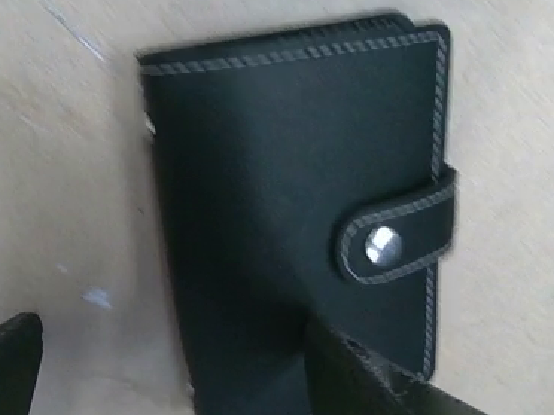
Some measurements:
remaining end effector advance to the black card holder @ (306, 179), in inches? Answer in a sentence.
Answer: Along the gripper's pointing direction, the black card holder @ (306, 179) lies ahead of the fingertips by 0.8 in.
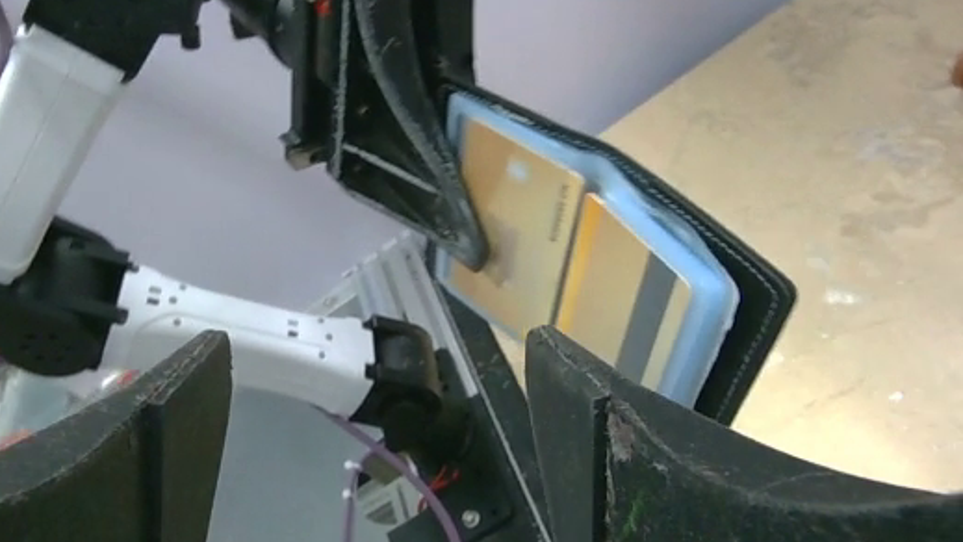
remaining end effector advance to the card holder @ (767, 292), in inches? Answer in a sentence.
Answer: Along the gripper's pointing direction, the card holder @ (767, 292) lies ahead of the fingertips by 1.3 in.
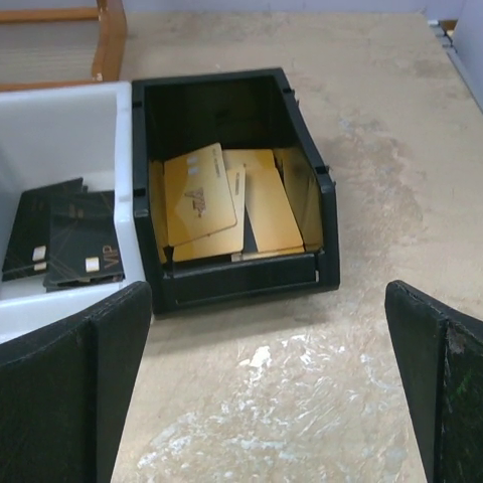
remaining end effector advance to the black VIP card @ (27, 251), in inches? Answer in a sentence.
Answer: Along the gripper's pointing direction, the black VIP card @ (27, 251) lies ahead of the fingertips by 3.9 in.
